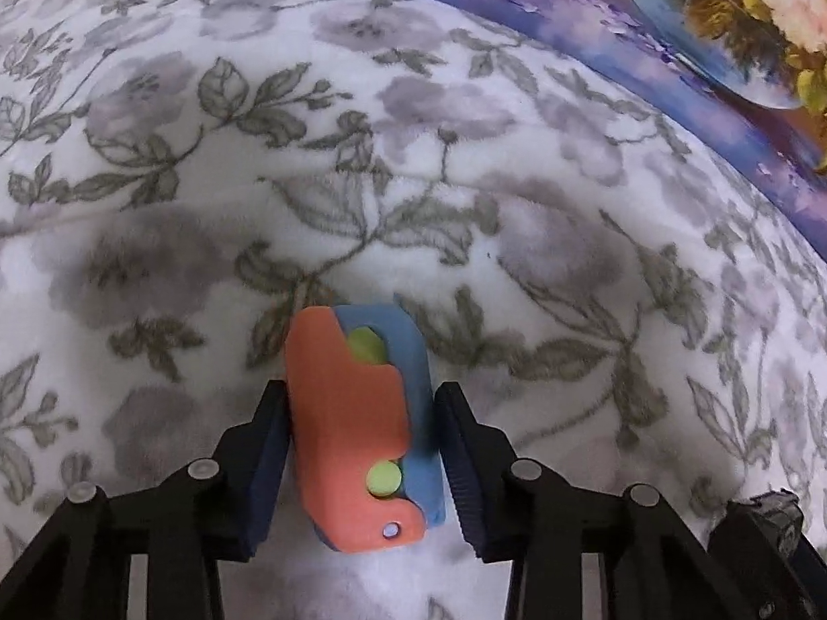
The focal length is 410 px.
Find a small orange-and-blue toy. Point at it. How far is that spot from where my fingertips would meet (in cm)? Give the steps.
Where the fingertips would meet: at (359, 394), depth ≈ 13.1 cm
Small orange-and-blue toy: at (367, 454), depth ≈ 10.1 cm
Ahead = object depth − fingertip depth = 10.1 − 13.1 = -3.0 cm
Right of the fingertips ≈ 0.2 cm
Down from the fingertips ≈ 0.9 cm
Straight-line distance = √(ahead² + right² + down²) = √((-3.0)² + 0.2² + 0.9²) = 3.1 cm
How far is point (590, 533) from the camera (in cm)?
6.1
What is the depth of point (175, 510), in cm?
6.4
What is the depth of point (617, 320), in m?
0.147
